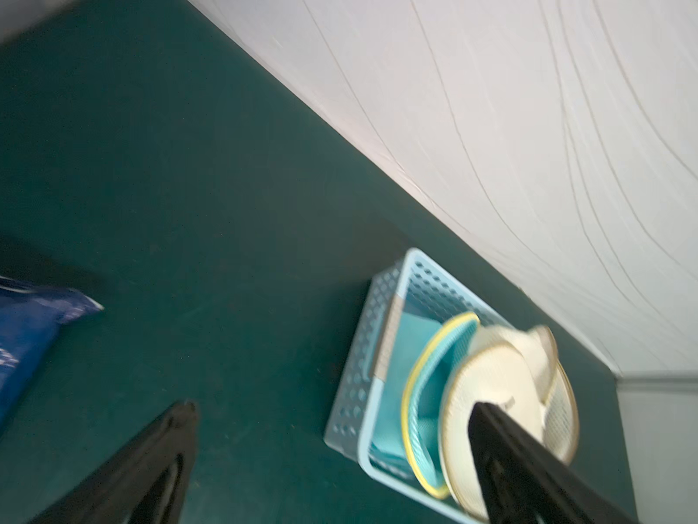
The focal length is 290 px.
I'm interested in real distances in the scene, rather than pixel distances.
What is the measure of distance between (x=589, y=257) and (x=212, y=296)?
0.59 m

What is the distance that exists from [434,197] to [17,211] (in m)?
0.51

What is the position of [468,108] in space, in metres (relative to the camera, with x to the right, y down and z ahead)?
(0.155, -0.187, 0.386)

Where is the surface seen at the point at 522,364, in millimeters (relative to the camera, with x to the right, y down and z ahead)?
(191, 106, 341)

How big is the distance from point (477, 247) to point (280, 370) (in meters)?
0.43

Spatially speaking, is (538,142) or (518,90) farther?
(538,142)

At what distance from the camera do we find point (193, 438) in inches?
3.75

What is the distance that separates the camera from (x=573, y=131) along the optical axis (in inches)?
14.74

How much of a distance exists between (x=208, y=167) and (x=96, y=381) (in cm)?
21.2

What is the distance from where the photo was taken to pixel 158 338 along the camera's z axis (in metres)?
0.25

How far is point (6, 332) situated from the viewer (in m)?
0.17

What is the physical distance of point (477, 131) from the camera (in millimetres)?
407

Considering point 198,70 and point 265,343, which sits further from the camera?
point 198,70

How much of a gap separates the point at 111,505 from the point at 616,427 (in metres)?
0.89

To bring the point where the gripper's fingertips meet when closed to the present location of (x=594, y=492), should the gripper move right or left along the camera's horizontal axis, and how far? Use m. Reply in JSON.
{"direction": "right", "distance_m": 0.056}

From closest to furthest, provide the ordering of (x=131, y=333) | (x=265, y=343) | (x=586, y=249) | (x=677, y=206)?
1. (x=131, y=333)
2. (x=265, y=343)
3. (x=677, y=206)
4. (x=586, y=249)

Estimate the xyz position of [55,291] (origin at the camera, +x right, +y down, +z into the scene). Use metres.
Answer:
(-0.211, 0.020, 0.199)

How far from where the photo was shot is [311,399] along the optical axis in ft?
1.01

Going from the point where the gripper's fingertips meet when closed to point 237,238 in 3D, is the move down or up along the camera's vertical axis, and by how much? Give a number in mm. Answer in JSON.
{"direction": "up", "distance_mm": 72}

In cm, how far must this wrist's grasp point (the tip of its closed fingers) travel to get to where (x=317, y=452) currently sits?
23.8

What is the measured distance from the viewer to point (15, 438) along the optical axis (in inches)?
7.37

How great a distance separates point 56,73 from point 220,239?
0.20 meters

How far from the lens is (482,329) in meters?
0.34

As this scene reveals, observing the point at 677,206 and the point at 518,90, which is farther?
the point at 677,206

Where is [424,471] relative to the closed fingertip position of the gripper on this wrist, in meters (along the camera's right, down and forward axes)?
(0.067, 0.115, 0.156)

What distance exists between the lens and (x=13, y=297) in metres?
0.18

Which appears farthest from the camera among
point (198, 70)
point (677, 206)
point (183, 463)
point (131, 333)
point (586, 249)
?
point (586, 249)
